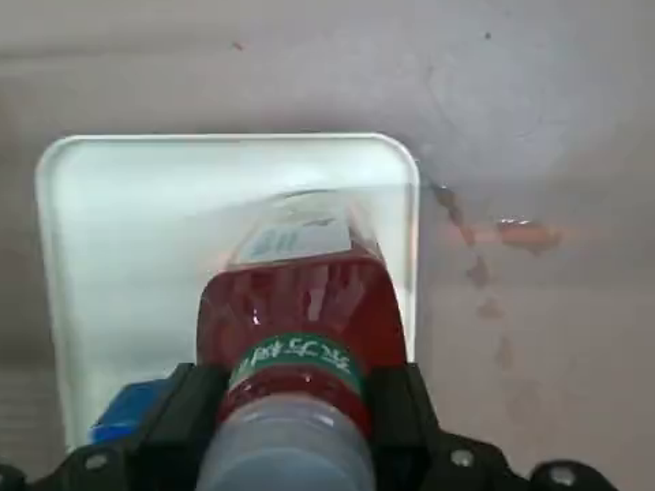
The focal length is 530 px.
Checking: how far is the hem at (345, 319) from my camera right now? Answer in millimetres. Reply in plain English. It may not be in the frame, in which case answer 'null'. null
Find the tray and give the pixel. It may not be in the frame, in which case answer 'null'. (130, 246)
